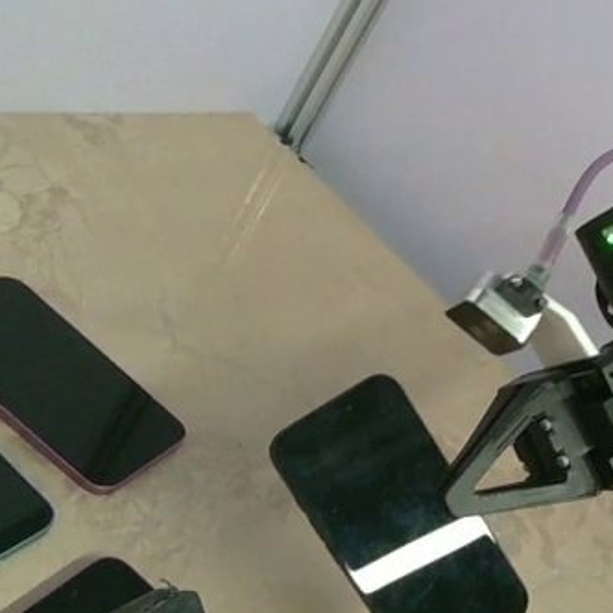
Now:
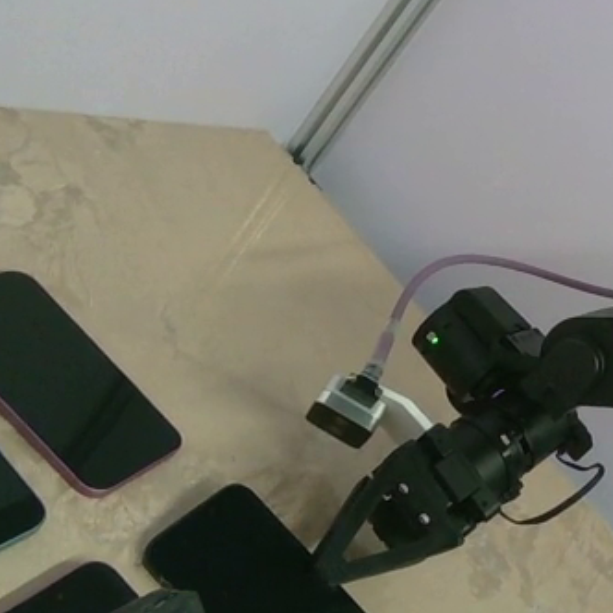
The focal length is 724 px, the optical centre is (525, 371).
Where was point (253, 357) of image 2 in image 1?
[253, 342]
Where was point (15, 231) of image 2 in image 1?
[2, 237]
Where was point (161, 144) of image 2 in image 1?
[143, 136]
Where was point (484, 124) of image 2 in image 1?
[469, 85]
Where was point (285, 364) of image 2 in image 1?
[286, 347]
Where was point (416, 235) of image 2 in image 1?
[412, 205]
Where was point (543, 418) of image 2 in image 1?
moved
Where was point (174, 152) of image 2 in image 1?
[157, 143]
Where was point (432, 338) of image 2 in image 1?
moved
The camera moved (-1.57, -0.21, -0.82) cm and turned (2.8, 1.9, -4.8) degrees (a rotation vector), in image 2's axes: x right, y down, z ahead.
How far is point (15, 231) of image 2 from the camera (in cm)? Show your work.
In image 1: (2, 237)
Lens distortion: too large to triangulate
Estimated depth: about 46.1 cm
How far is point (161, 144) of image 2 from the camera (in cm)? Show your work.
In image 1: (143, 136)
Lens distortion: small
Corrected for the turn = (143, 136) rotated by (-2.8, -1.9, 4.8) degrees = (138, 139)
Disparity in x = 138 - 161 = -23 px
Pixels from centre = 138 - 525 = -387 px
Depth = (focal length * move right - pixels from centre * move ahead) / disparity = (724 * (-1.57) - (-387) * (-0.82)) / (-23) = (-1136.68 - 317.34) / (-23) = -1454.02 / (-23) = 63.2 cm
